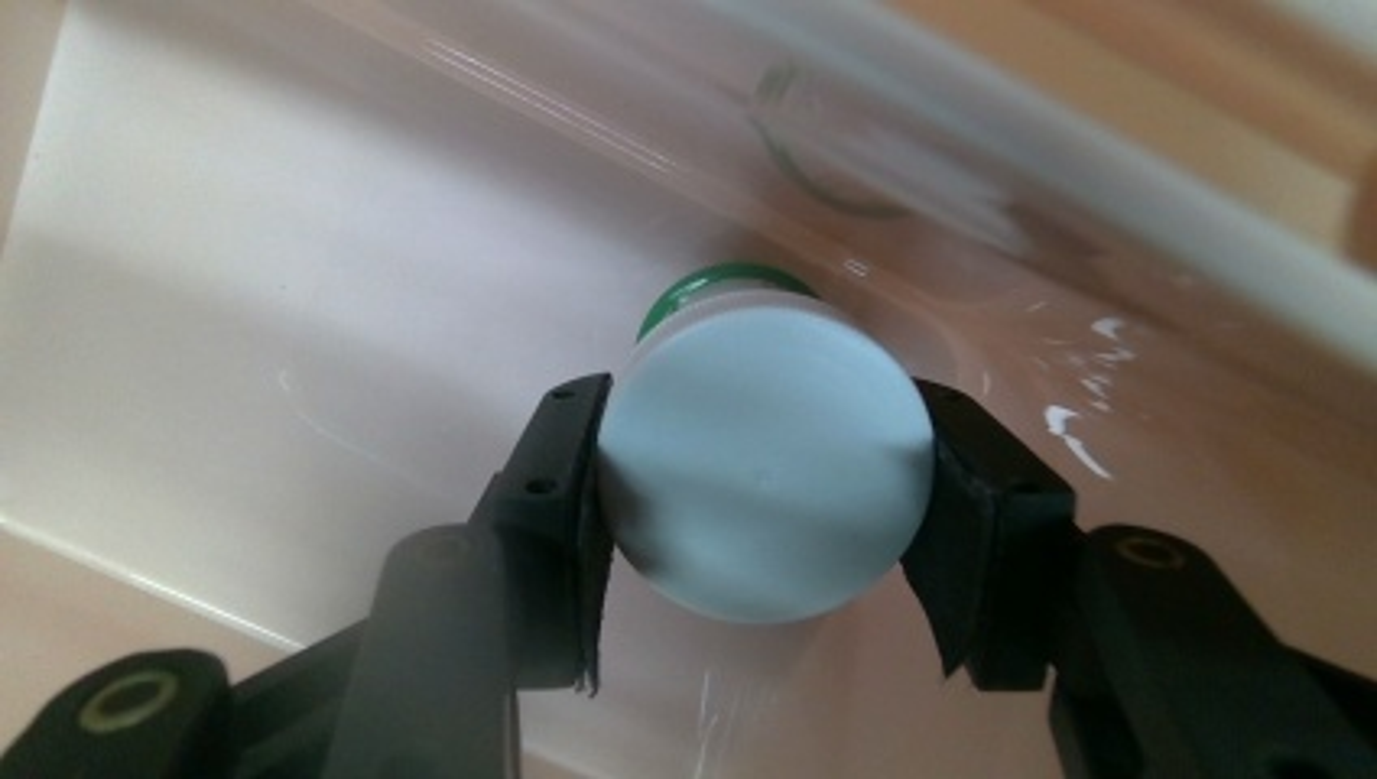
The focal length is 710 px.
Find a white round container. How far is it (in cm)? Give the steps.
Position in the image: (764, 537)
Opposite edges: (632, 357), (892, 567)
Size in the image = √((892 - 632)² + (567 - 357)²) = 334 px
Physical size ≈ 4.1 cm
Distance from the camera = focal length × physical size / size in the image = 710 × 4.1 / 334 = 8.7 cm
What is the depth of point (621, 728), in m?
0.18
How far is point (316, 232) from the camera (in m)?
0.15
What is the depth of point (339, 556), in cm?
17.2
